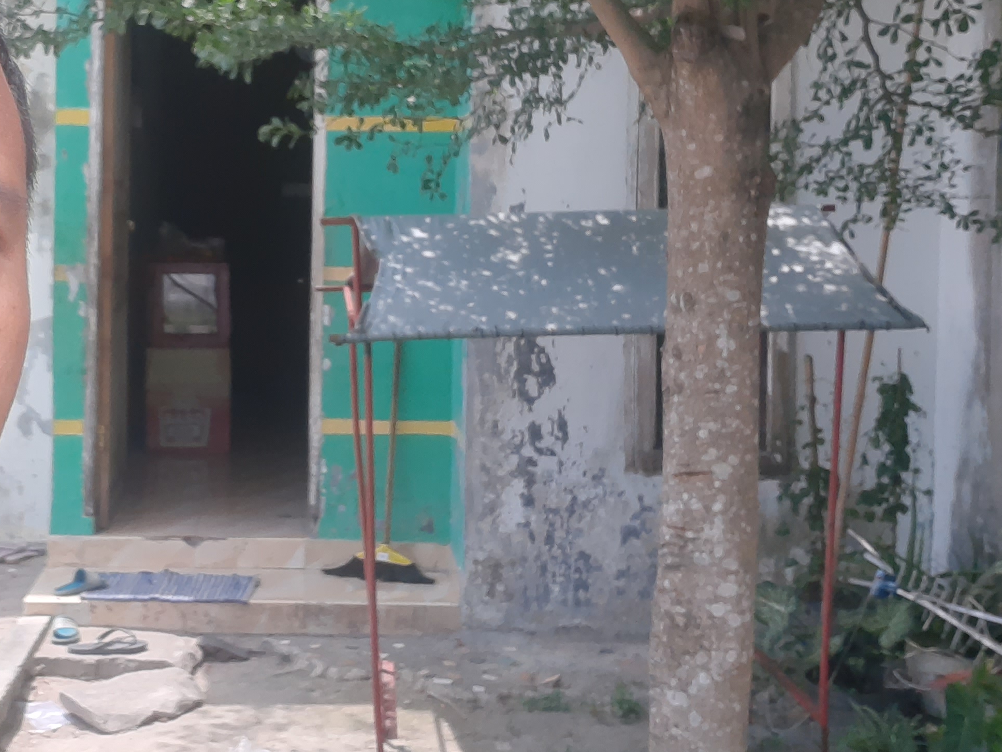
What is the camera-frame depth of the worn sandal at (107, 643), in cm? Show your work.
Edge pixels: (67, 647), (147, 645)
Real size across the view ~ 25.7 cm
Size in the image = sqrt((147 - 67)**2 + (647 - 645)**2) = 80 px
Focal length ~ 1430 px
Distance = focal length * real size / size in the image = 1430 * 25.7 / 80 = 459.4 cm
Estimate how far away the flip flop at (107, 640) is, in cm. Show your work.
Edge pixels: (67, 647), (147, 647)
Real size across the view ~ 25.8 cm
Size in the image = 147 - 67 = 80 px
Distance = focal length * real size / size in the image = 1430 * 25.8 / 80 = 461.2 cm
